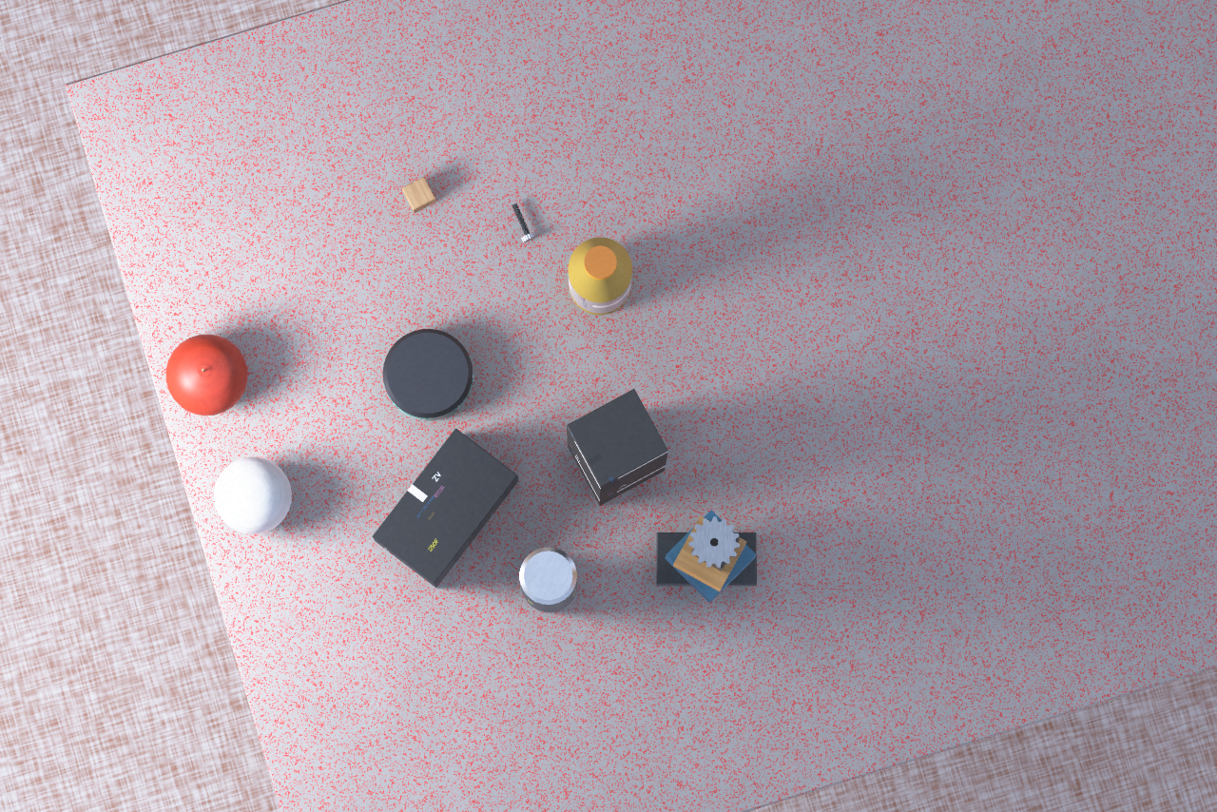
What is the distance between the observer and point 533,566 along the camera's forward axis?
4.17 m

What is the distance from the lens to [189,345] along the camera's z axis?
167.74 inches

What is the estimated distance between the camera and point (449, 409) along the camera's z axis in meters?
4.28

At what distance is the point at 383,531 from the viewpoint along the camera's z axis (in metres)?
4.24

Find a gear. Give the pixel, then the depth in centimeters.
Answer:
[718,534], 412.5 centimeters

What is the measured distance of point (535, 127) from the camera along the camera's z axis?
14.253 ft

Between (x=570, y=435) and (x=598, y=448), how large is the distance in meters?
0.04

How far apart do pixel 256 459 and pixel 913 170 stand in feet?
2.25

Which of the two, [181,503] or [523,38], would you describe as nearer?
[523,38]

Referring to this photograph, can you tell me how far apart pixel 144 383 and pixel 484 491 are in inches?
33.40

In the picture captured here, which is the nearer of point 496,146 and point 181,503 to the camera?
point 496,146

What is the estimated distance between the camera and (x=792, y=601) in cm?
429.8

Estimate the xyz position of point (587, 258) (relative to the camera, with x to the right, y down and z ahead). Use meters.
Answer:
(-0.020, -0.136, 4.174)

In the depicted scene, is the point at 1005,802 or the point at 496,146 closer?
the point at 496,146

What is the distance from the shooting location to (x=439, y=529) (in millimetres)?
4242

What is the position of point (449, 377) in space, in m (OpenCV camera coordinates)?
(-0.150, -0.026, 4.284)

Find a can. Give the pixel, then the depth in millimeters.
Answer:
(549, 579), 4165 millimeters

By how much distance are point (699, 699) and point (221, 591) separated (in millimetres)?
464

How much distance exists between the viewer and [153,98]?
4.35 meters
